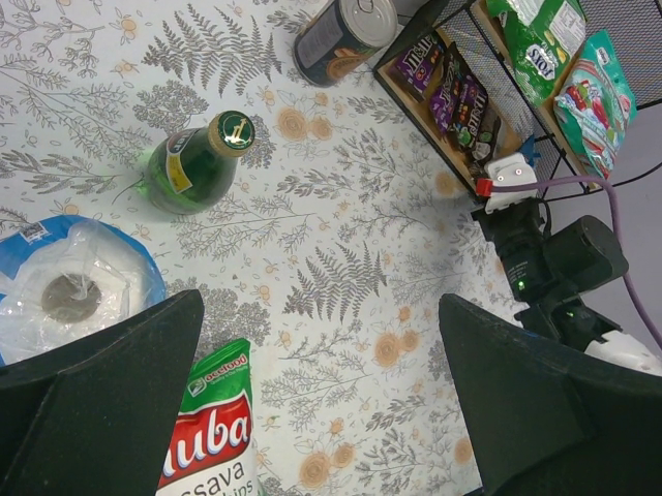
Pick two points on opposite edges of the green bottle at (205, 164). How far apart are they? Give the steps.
Actual size ≈ 5.7 cm
Opposite edges: (174, 134), (229, 188)
Size in pixels = √((229 − 174)² + (188 − 134)²) = 77 px
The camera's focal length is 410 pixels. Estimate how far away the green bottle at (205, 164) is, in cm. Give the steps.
Distance from the camera = focal length × actual size ÷ size in pixels = 410 × 5.7 ÷ 77 = 30.4 cm
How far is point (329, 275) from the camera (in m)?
0.502
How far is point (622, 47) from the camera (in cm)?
51.6
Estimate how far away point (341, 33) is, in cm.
41.4
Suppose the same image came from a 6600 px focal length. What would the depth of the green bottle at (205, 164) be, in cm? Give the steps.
Distance from the camera = focal length × actual size ÷ size in pixels = 6600 × 5.7 ÷ 77 = 488.6 cm
